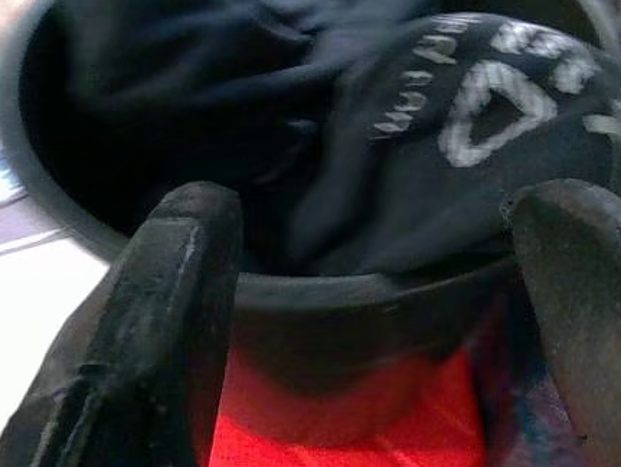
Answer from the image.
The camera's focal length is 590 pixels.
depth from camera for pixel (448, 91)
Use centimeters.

Approx. 21.6 cm

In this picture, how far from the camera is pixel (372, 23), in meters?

Approx. 0.327 m

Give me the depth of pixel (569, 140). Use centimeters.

Approx. 18.1 cm

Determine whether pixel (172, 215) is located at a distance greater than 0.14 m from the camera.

No

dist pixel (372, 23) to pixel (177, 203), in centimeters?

Approx. 27.6 cm

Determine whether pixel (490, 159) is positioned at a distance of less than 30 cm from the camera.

Yes

